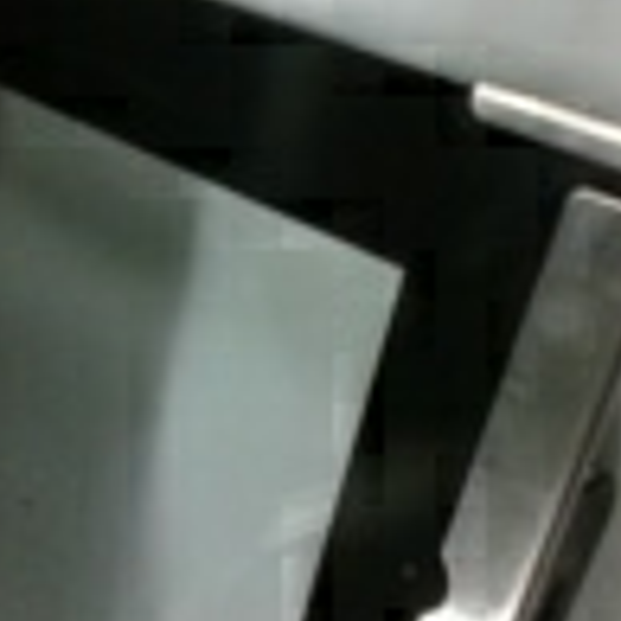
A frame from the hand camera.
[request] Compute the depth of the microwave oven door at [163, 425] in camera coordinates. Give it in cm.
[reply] 21.1
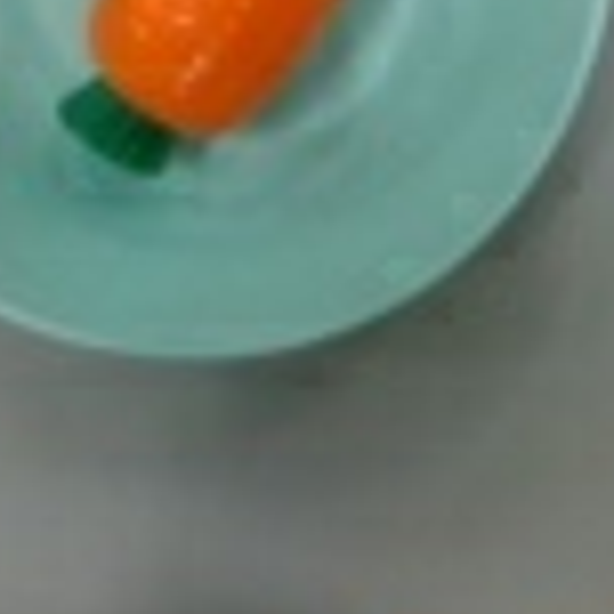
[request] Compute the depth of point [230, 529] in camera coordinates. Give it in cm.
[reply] 25.9
